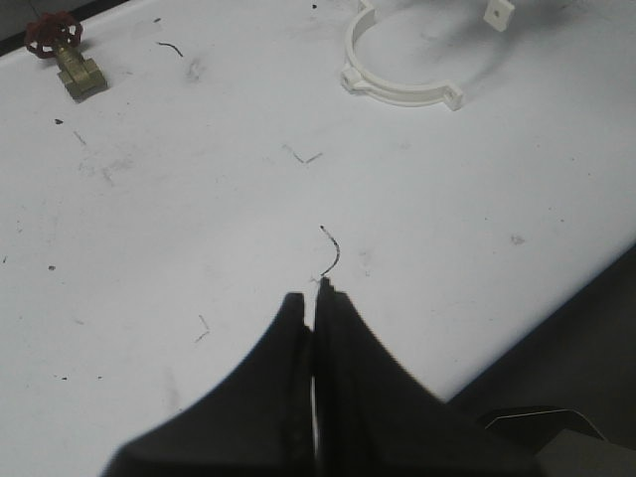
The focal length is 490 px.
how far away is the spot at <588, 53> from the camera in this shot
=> about 18.4 inches
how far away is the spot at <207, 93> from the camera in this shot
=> about 17.8 inches
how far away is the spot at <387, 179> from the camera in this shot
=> about 15.8 inches
